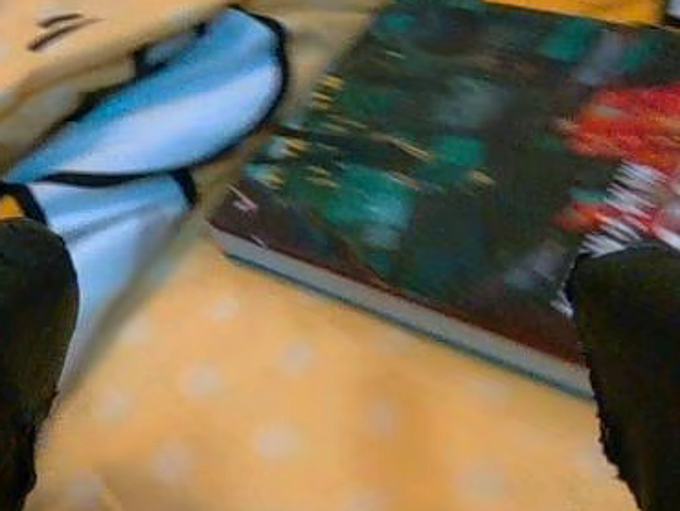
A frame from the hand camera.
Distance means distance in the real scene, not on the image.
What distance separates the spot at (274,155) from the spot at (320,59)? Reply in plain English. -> They're about 0.047 m apart.
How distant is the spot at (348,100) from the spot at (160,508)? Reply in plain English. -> About 0.148 m, straight-line.
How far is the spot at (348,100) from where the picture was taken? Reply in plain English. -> Somewhere near 0.265 m.
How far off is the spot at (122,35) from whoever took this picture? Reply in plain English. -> Roughly 0.241 m from the viewpoint.
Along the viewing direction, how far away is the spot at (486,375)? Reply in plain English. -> Its depth is about 0.203 m.
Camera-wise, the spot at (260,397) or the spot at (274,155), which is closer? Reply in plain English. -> The spot at (260,397) is nearer the lens.
